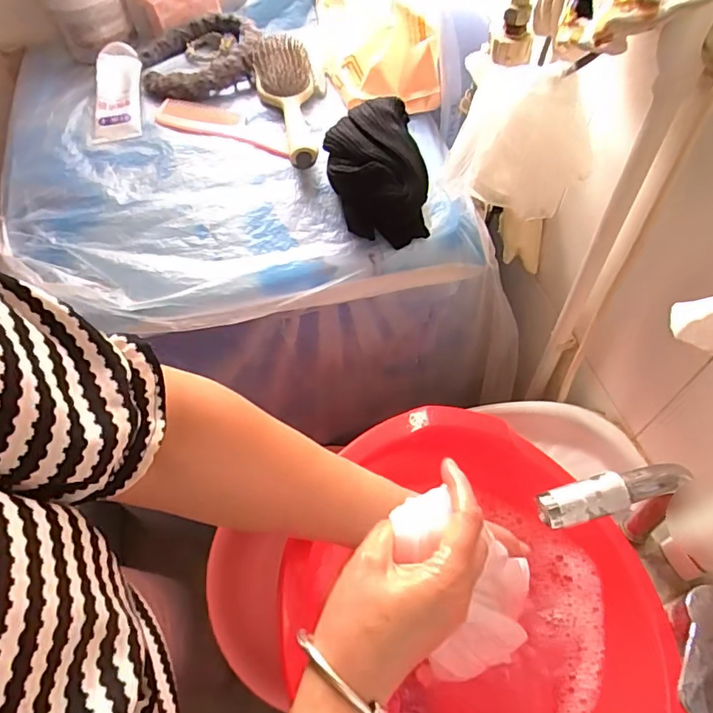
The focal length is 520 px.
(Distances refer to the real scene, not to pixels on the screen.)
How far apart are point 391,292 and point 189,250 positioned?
0.734 feet

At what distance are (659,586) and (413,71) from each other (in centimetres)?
60.8

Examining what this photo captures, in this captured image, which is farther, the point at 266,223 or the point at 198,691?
the point at 198,691

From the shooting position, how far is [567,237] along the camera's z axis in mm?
619

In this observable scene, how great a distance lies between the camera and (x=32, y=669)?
0.182m

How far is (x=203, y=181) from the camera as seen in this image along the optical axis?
1.921 ft

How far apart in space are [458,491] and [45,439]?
221 millimetres

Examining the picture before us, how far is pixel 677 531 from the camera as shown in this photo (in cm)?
47.9

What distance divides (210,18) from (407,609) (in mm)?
760

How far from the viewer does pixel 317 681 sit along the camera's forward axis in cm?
26.0

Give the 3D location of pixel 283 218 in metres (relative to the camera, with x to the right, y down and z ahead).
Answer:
(-0.081, -0.152, 0.571)

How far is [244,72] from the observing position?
0.651 m

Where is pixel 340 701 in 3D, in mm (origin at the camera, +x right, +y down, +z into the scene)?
(-8, 169, 254)

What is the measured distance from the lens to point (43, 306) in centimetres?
24.4

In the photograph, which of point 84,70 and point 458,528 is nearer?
point 458,528

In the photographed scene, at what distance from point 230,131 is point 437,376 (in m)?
0.411

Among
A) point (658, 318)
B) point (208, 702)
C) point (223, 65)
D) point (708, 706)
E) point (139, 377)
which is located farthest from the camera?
point (208, 702)

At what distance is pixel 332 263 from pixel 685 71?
333 mm

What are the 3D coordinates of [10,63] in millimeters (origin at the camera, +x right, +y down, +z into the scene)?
(-504, -427, 757)

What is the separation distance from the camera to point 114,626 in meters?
0.223

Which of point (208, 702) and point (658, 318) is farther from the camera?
point (208, 702)

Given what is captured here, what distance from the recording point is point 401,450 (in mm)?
512

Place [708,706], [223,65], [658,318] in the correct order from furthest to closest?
[223,65]
[658,318]
[708,706]
